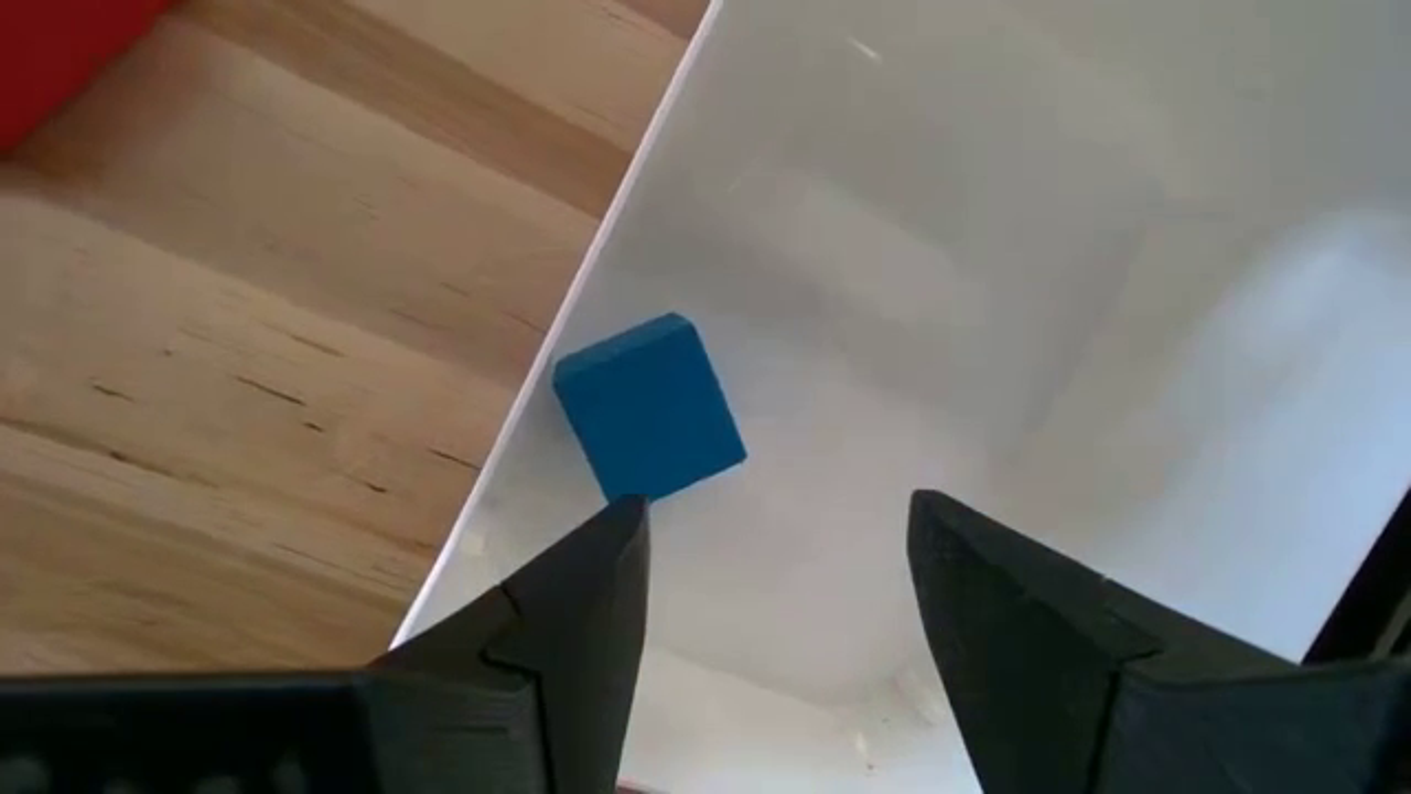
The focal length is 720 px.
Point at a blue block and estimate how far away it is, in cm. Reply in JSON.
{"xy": [640, 393], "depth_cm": 14.4}
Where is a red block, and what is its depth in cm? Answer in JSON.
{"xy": [60, 34], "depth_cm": 12.5}
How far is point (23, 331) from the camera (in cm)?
14.7
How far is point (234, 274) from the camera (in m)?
0.153
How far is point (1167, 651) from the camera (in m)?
0.060
